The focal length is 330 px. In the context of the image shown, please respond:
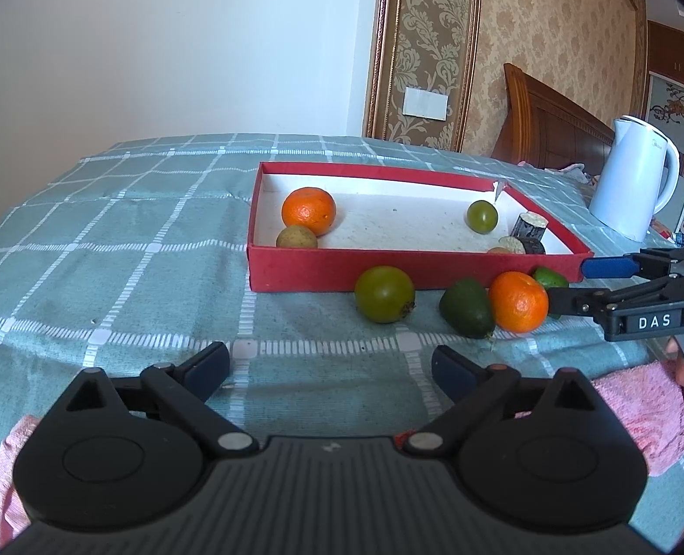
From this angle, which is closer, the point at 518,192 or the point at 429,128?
the point at 518,192

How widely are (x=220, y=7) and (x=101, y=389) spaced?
0.922m

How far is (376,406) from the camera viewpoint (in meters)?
0.143

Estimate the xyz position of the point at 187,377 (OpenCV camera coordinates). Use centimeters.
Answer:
(-5.5, 3.6, 10.3)

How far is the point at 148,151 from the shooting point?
468mm

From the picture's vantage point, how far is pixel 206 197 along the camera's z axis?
31.9cm

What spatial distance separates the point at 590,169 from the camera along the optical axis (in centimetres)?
144.2

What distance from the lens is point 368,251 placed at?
194 mm

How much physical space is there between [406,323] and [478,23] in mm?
1156

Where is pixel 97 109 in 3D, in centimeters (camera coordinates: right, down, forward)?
(-64.2, -44.0, 58.7)

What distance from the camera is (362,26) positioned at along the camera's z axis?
0.729m

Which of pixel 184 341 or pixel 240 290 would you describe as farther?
pixel 240 290

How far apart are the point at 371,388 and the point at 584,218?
562 millimetres

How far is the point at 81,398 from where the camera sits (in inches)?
2.63

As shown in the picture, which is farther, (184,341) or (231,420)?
(184,341)

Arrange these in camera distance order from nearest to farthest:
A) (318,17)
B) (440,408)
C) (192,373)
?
(192,373)
(440,408)
(318,17)

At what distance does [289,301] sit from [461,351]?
10.9 centimetres

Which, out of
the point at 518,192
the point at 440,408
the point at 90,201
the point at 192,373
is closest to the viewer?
the point at 192,373

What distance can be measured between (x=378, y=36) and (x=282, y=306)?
2.806 feet

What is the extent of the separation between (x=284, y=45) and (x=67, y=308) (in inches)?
33.66

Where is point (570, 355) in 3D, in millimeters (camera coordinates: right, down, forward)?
(158, 55, 180)

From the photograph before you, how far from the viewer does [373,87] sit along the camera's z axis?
789mm

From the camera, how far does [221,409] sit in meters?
0.130
